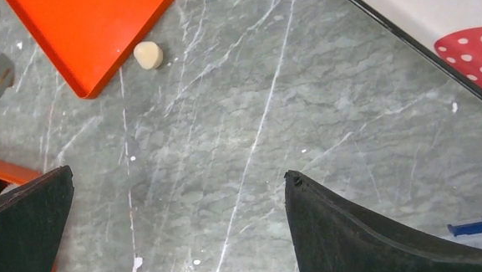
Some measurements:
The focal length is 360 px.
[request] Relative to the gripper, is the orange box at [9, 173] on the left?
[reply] yes
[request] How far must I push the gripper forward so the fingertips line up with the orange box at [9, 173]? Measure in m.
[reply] 0.184 meters
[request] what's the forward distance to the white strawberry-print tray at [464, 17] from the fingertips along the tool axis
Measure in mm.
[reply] 182 millimeters
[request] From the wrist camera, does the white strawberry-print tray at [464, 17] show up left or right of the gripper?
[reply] right
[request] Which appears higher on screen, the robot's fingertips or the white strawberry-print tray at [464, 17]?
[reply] the white strawberry-print tray at [464, 17]
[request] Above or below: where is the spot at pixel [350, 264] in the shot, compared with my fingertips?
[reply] below
